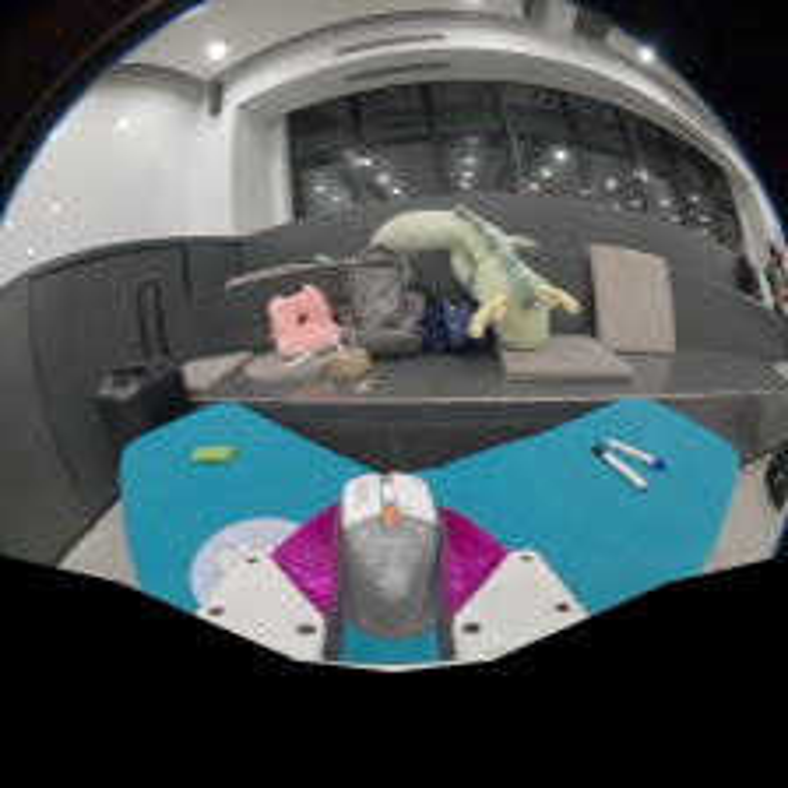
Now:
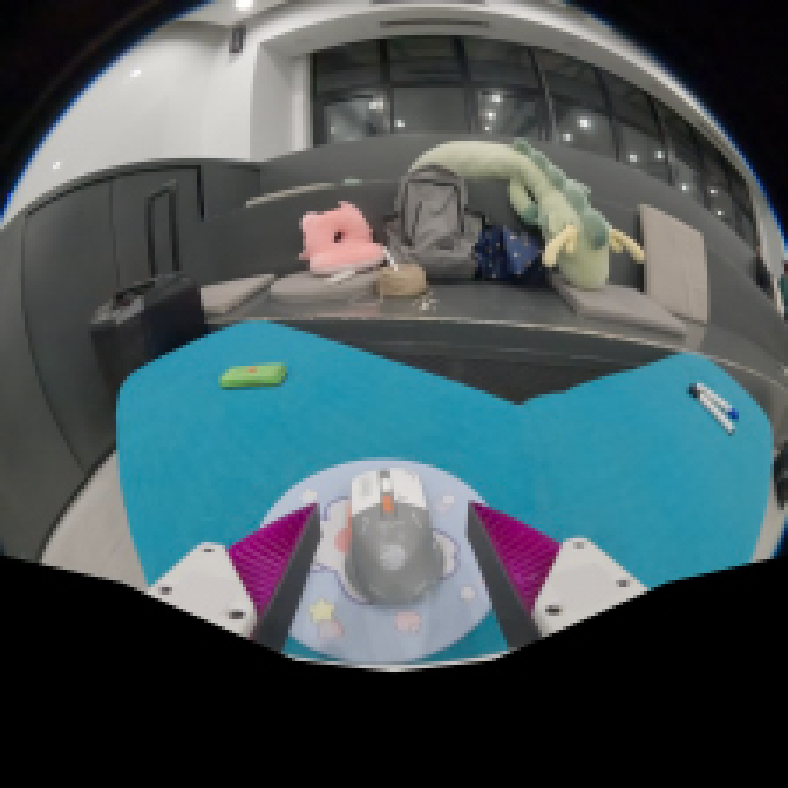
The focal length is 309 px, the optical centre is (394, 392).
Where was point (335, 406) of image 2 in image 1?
[261, 480]
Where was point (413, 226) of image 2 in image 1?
[360, 309]
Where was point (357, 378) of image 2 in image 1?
[282, 458]
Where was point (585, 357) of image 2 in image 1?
[505, 422]
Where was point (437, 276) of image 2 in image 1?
[385, 353]
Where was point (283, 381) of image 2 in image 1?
[234, 460]
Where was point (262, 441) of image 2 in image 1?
[211, 502]
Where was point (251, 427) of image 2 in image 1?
[206, 492]
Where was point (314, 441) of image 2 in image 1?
[241, 504]
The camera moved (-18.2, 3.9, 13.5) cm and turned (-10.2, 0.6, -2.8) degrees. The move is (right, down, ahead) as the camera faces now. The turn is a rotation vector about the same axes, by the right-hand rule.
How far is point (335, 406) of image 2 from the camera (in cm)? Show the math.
In image 1: (261, 480)
Lens distortion: too large to triangulate
Estimated depth ≈ 40.4 cm
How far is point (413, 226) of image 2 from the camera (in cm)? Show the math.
In image 1: (360, 309)
Lens distortion: too large to triangulate
Estimated depth ≈ 95.1 cm
